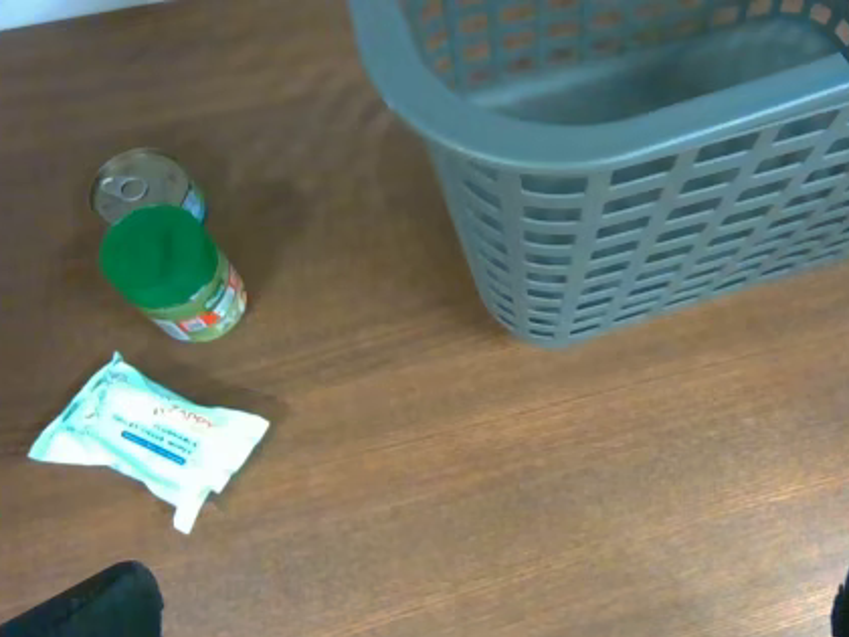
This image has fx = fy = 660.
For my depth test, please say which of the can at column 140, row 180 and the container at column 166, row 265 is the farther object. the can
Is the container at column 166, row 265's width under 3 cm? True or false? false
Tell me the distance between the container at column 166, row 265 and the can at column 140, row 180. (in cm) 12.9 cm
